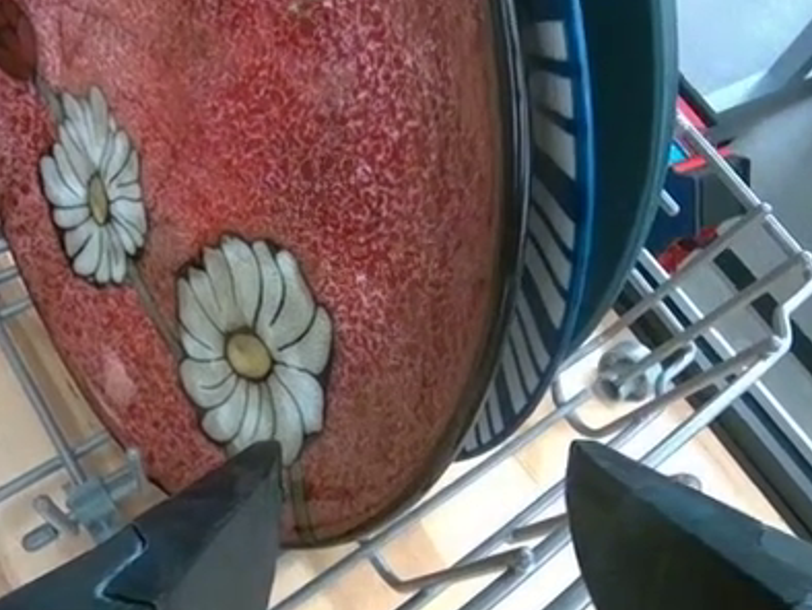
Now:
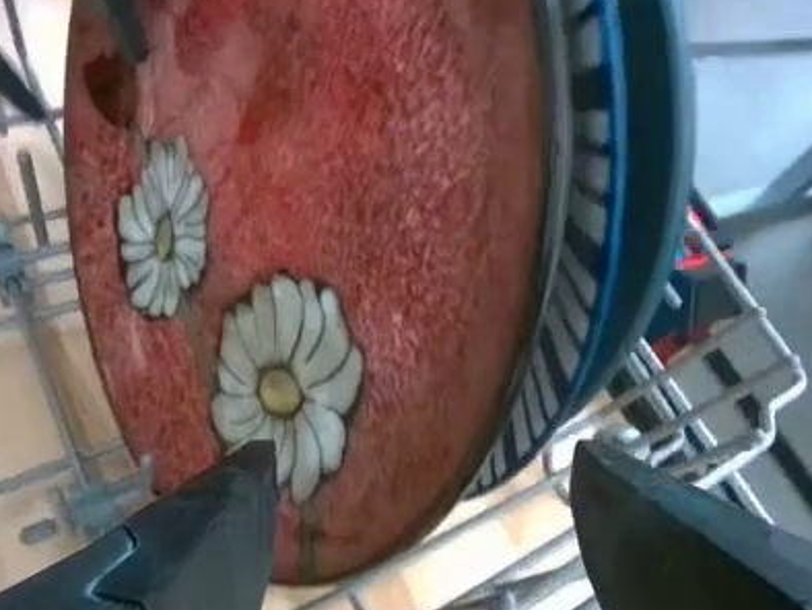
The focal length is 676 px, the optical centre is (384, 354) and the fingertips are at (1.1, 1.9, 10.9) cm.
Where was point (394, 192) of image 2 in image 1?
[340, 145]
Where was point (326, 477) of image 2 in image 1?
[309, 437]
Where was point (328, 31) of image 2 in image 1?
out of view
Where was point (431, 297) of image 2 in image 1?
[394, 255]
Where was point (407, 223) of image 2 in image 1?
[358, 178]
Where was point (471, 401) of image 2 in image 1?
[449, 363]
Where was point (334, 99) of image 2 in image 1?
[260, 42]
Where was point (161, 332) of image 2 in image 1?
[113, 300]
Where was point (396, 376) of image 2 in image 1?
[368, 336]
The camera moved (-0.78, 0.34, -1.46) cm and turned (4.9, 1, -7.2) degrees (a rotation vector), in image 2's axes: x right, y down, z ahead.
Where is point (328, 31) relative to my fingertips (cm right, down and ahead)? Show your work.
Match in image 1: out of view, so can't triangulate
Depth ≈ 15.6 cm
Right of the camera = (x - centre x) × depth / focal length = (328 - 384) × 15.6 / 676 = -1.3 cm
Down from the camera = (y - centre y) × depth / focal length = (31 - 354) × 15.6 / 676 = -7.5 cm
Offset = (right, down, depth) - fingertips = (-1.3, -7.5, 15.6) - (1.1, 1.9, 10.9) = (-2.4, -9.4, 4.7) cm
Is that point where the fingertips would close? no
